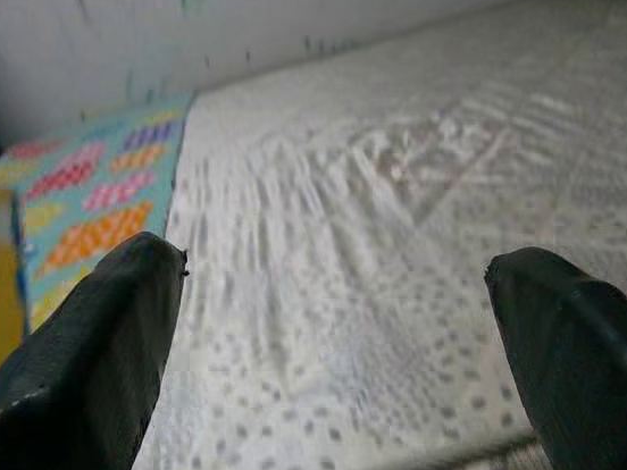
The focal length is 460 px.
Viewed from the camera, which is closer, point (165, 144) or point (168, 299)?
point (168, 299)

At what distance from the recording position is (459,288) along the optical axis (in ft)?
1.097

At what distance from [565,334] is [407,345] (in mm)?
231

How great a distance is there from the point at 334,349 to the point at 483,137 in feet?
1.224

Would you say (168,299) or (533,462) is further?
(533,462)

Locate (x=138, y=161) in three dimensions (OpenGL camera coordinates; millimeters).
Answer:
(-332, 138, -864)

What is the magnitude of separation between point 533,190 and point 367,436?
0.292 meters

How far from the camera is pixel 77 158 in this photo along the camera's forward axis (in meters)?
0.991

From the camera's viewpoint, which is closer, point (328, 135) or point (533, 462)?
point (533, 462)

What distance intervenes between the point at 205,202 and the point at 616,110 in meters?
0.506

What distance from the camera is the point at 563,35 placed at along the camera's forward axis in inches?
36.33

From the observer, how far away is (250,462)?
251mm

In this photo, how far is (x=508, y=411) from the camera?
24.3 centimetres

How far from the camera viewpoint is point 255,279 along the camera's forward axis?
41.3 centimetres

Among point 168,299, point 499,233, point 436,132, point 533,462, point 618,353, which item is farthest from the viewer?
point 436,132

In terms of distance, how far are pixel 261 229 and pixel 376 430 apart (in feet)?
0.935

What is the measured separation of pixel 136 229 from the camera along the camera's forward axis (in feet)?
1.911

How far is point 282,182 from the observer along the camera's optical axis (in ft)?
1.988

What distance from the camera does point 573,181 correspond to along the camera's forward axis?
42.8 centimetres

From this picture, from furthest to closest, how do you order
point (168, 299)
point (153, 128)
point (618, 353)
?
point (153, 128) > point (168, 299) > point (618, 353)

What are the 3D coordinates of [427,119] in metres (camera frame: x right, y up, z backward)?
(0.164, 0.166, -0.673)

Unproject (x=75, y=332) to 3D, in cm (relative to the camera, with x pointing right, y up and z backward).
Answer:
(-3.2, -1.3, -6.0)

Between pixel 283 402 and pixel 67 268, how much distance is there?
37.5cm
